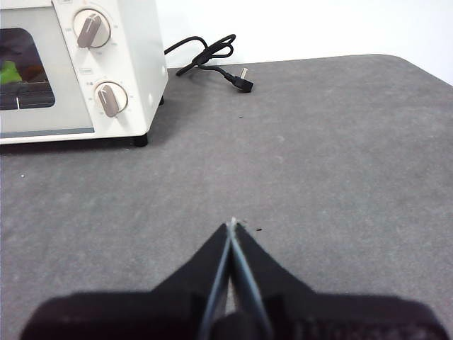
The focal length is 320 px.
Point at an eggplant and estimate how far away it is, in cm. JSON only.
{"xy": [10, 71], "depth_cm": 35.5}
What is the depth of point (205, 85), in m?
0.617
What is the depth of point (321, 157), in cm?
38.4
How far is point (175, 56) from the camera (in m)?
0.701
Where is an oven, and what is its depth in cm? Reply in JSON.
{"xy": [134, 42], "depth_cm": 36.1}
